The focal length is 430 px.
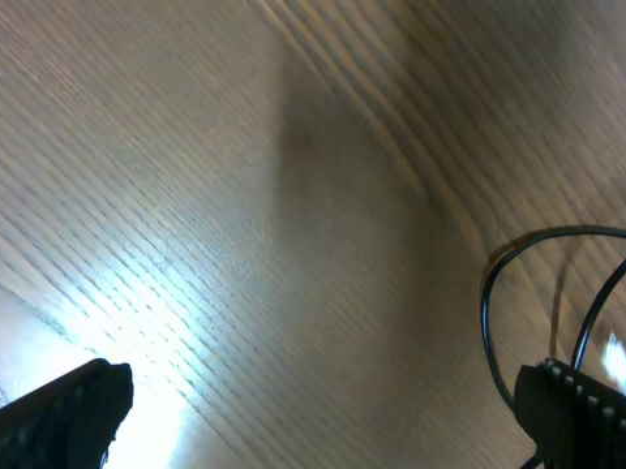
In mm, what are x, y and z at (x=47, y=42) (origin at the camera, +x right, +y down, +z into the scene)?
(-131, -95, 212)

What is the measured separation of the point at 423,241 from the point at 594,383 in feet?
0.554

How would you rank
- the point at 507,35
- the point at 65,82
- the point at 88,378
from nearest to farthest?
the point at 88,378
the point at 65,82
the point at 507,35

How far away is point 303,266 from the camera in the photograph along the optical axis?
0.782 feet

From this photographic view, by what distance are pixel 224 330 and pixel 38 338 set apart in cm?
9.7

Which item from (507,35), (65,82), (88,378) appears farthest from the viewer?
(507,35)

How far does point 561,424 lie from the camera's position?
0.083 m

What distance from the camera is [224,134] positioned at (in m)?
0.226

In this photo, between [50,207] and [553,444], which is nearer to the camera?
[553,444]

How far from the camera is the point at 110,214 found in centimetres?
22.4

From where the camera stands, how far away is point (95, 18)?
213 millimetres

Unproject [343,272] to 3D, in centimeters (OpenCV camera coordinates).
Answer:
(1.8, 2.2, 24.1)

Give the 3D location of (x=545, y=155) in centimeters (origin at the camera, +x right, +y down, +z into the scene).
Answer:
(13.9, -4.7, 24.7)

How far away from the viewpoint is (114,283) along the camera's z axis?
0.229m

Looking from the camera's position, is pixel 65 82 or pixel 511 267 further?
pixel 511 267

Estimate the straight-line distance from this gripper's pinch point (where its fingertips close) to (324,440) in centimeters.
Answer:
18.1

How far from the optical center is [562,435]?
8.3 cm

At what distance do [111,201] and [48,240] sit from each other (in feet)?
0.124

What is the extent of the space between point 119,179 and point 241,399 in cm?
13.9

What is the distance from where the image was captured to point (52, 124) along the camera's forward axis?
216mm

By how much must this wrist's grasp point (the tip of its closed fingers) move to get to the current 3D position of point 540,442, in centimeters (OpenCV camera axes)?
(4.8, 1.2, -0.5)

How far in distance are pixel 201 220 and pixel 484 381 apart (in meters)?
0.196

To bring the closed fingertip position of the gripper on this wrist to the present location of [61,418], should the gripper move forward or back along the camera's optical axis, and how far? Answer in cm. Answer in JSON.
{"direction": "back", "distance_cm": 1.8}

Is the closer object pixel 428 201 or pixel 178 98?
pixel 178 98

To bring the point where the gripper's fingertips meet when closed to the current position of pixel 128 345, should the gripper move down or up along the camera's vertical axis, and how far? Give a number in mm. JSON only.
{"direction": "down", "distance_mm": 27}

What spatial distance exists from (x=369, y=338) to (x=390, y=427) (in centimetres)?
6.0

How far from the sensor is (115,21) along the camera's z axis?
0.702 feet
